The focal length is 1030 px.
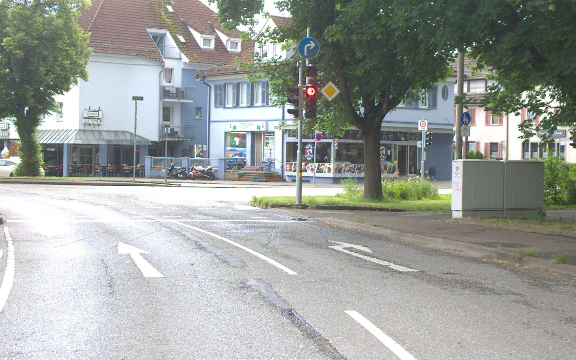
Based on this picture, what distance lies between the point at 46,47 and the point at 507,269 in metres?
41.7

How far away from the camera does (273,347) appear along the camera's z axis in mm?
8205

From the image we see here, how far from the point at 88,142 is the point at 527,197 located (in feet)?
191

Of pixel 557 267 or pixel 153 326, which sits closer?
pixel 153 326

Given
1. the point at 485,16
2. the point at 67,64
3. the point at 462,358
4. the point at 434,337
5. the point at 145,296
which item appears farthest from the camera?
the point at 67,64

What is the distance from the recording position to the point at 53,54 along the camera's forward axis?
174 ft

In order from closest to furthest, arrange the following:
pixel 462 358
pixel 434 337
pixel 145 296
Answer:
pixel 462 358, pixel 434 337, pixel 145 296

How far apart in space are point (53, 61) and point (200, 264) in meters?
41.3

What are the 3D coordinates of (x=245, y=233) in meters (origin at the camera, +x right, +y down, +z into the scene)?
(-0.75, 1.06, 19.11)

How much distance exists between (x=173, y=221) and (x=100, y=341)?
13562 millimetres

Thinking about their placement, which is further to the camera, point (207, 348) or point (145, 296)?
point (145, 296)

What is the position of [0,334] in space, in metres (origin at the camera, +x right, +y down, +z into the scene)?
(-2.46, 1.35, 8.83)

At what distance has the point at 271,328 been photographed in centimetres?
902

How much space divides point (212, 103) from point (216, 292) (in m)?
68.6

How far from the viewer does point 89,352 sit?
7970 mm

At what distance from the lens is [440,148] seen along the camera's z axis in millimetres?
68620

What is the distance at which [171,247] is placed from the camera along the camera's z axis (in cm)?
1639

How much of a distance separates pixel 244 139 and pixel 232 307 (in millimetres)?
60612

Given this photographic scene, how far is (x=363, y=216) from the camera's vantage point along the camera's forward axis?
24.9 metres

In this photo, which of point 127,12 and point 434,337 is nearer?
point 434,337

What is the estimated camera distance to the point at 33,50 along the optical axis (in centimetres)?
5150

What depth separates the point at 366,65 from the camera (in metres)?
31.2

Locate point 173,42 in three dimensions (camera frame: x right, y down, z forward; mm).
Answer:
(-8765, -10339, 79875)
